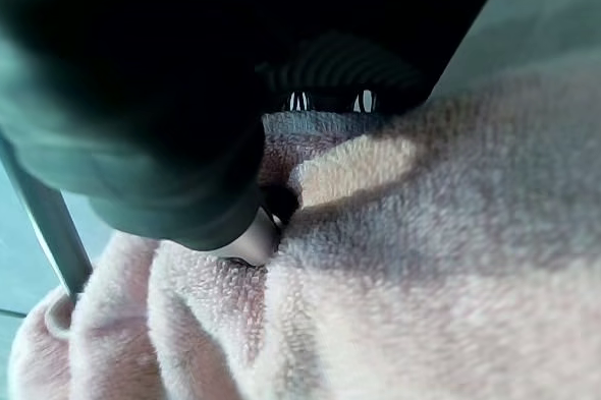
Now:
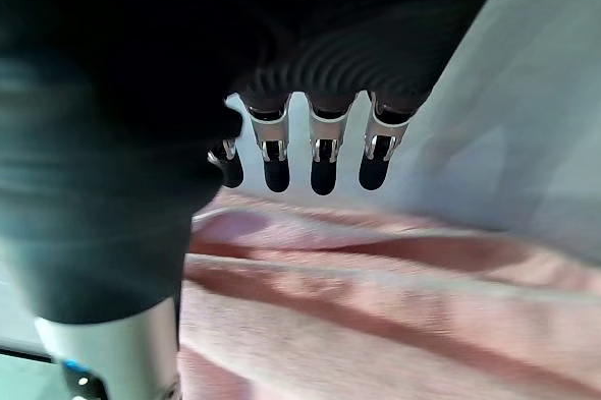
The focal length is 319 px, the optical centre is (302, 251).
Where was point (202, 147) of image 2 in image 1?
on the gripper
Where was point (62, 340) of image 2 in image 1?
moved
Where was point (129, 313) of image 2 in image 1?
on the gripper
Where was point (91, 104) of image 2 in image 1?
on the gripper
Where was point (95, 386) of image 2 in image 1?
on the gripper
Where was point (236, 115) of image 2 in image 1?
on the gripper
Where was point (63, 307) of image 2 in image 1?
on the gripper
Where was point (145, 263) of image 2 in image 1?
on the gripper
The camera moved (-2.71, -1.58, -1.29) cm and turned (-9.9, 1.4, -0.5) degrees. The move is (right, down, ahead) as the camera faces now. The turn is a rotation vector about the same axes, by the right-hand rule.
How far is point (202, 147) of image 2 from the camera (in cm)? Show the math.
Match in image 1: it moves with the camera, so can't triangulate
Estimated depth: about 5.9 cm
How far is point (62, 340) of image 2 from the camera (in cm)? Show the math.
Match in image 1: it moved, so can't triangulate
Estimated depth: about 6.7 cm
